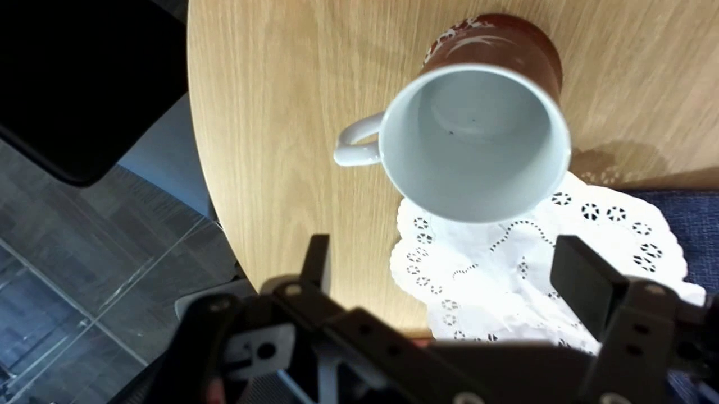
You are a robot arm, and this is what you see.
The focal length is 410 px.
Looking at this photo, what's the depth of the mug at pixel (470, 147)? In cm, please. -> ~28.7 cm
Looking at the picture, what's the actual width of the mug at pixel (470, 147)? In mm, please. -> ~89 mm
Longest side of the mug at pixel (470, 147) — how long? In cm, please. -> ~12.7 cm
